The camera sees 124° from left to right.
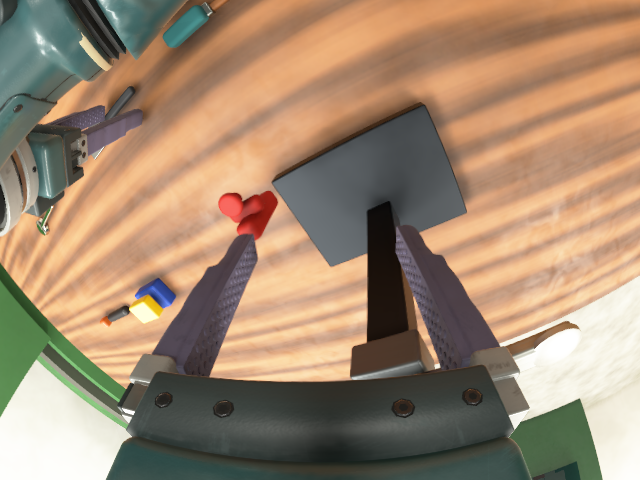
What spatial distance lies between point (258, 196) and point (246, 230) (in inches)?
0.90

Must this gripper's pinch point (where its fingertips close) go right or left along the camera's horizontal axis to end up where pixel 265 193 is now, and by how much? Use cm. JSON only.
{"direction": "left", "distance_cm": 4.2}

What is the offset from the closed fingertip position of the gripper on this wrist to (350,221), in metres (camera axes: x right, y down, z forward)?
(0.025, -0.019, 0.106)

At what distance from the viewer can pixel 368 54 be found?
0.204 m

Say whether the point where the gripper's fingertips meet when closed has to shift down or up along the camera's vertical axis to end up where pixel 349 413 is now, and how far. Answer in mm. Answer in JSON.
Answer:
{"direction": "down", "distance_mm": 33}

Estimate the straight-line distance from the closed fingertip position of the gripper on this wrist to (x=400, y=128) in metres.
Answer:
0.121

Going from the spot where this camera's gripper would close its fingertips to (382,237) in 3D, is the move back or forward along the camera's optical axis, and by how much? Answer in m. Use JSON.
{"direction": "forward", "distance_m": 0.049}

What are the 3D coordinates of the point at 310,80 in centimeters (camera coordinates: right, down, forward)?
(-0.8, -13.3, 22.3)

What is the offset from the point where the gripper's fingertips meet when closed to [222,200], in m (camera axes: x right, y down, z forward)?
(-0.061, -0.025, 0.000)

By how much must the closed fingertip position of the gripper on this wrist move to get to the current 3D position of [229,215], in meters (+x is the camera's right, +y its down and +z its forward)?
(-0.058, -0.016, 0.006)

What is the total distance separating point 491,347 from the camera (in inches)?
2.87

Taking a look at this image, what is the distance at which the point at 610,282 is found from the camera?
29.0 centimetres

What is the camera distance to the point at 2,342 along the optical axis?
2.851ft

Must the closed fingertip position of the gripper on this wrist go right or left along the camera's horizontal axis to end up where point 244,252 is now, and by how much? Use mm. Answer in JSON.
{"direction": "left", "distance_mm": 42}

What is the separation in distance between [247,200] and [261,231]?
0.070 feet

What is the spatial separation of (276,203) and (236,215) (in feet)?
0.142

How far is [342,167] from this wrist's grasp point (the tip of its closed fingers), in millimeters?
101

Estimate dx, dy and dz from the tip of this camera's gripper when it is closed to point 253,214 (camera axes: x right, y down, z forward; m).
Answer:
(-0.045, -0.017, 0.013)

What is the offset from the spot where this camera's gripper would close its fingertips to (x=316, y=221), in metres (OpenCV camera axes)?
(-0.006, -0.019, 0.111)

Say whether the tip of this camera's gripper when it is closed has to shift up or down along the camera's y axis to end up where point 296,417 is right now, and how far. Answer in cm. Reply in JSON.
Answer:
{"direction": "down", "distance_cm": 3.3}
